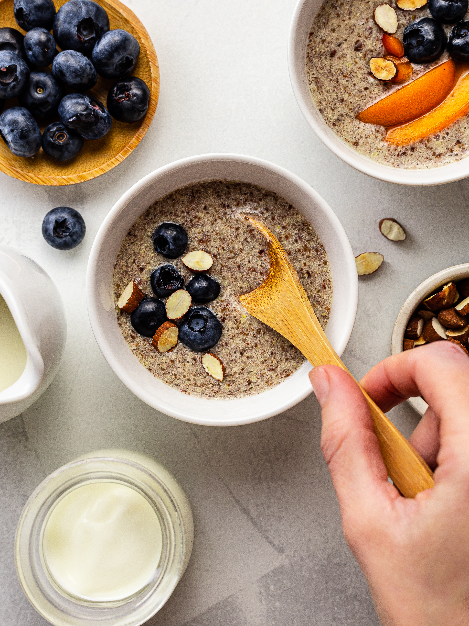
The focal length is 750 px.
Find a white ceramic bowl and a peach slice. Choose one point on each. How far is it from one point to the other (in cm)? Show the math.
White ceramic bowl: pixel (112, 246), depth ≈ 29.9 cm
Peach slice: pixel (411, 98), depth ≈ 31.9 cm
Difference across the image ≈ 13.9 cm
Depth difference = 31.9 - 29.9 = 2.0 cm
Total distance = √(difference across the image² + depth difference²) = √(13.9² + 2.0²) = 14.0 cm
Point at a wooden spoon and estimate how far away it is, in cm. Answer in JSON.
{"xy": [318, 350], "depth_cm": 28.9}
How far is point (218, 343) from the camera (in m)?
0.309
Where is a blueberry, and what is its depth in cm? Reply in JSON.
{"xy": [85, 116], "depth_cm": 31.7}
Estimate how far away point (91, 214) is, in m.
0.338
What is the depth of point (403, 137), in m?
0.324
